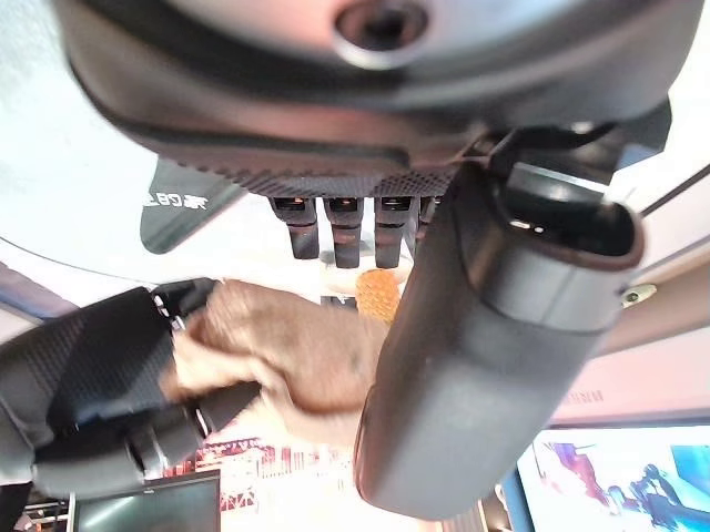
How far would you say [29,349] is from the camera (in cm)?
19.0

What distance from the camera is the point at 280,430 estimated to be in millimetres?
199

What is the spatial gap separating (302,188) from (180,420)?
152mm

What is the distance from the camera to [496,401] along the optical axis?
61 millimetres

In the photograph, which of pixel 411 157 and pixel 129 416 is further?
pixel 129 416

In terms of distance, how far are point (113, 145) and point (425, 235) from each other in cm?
42.1

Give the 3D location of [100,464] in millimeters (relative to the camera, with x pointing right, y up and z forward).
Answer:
(-141, -95, 177)

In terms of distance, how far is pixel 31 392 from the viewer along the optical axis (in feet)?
0.615

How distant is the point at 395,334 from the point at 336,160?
0.039 m

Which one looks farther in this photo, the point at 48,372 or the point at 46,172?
the point at 46,172

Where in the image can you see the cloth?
(293, 354)

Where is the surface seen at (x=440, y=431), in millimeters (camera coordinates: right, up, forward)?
(14, -30, 68)

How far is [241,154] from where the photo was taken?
5.9 cm

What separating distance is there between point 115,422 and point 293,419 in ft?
0.304

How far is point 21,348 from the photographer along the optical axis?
18.9 cm

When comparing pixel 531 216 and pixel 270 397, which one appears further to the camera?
pixel 270 397

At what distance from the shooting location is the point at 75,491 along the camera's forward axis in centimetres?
18.8

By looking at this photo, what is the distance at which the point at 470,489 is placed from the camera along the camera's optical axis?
0.256ft
